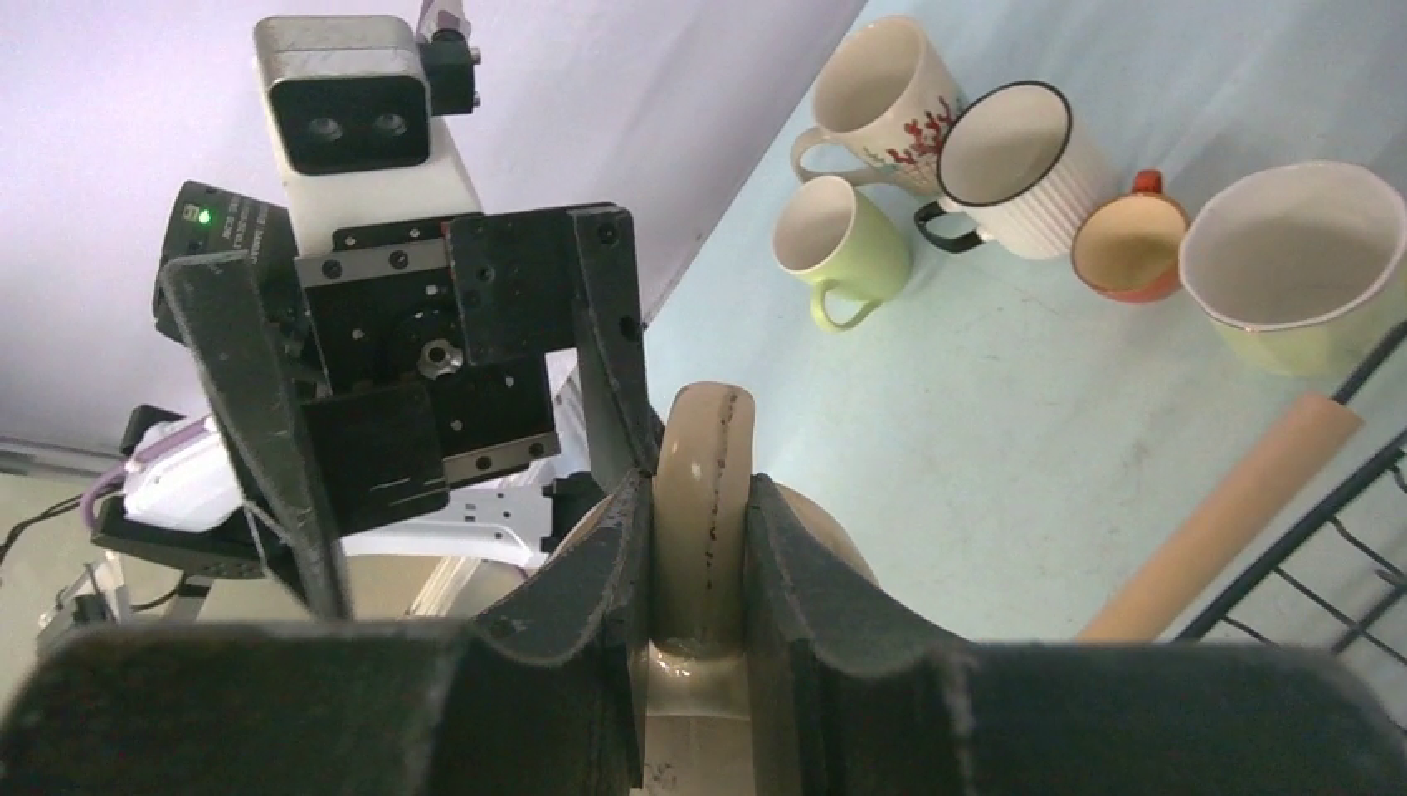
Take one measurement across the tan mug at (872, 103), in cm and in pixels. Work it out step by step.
Real span ≈ 10.6 cm
Edges: (815, 88), (952, 124)
Span in the image = √((952 - 815)² + (124 - 88)²) = 142 px
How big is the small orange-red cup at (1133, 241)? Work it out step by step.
Real span ≈ 6.8 cm
Edges: (1102, 205), (1176, 290)
Span in the image = √((1176 - 1102)² + (290 - 205)²) = 113 px
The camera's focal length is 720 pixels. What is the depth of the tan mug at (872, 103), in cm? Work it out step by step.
Distance from the camera = focal length × real span / span in the image = 720 × 10.6 / 142 = 53.7 cm
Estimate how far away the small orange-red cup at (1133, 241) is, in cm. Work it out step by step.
Distance from the camera = focal length × real span / span in the image = 720 × 6.8 / 113 = 43.3 cm
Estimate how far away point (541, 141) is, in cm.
75.0
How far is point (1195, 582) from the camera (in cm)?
24.4
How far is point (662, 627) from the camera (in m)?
0.118
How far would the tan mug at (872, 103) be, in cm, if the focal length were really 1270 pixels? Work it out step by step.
Distance from the camera = focal length × real span / span in the image = 1270 × 10.6 / 142 = 94.8 cm
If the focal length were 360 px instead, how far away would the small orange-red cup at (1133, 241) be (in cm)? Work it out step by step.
Distance from the camera = focal length × real span / span in the image = 360 × 6.8 / 113 = 21.7 cm
